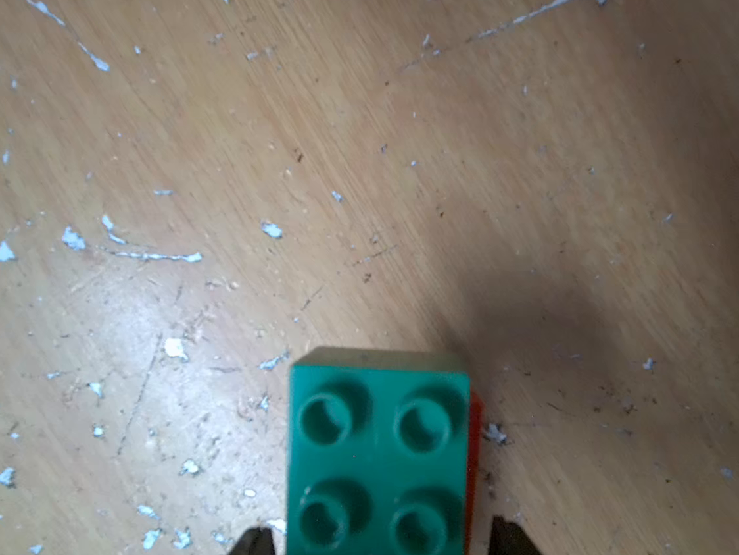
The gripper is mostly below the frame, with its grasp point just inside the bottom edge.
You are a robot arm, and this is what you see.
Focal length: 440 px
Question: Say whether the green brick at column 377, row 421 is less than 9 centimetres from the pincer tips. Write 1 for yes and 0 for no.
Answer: 1

